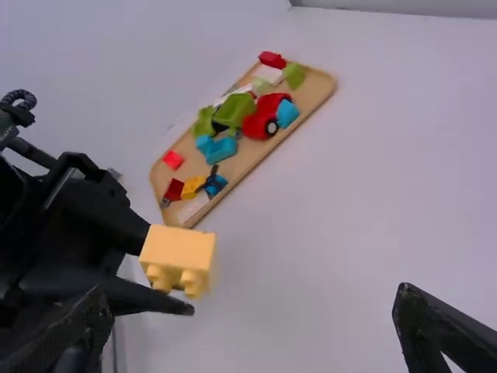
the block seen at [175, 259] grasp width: 3.2 cm
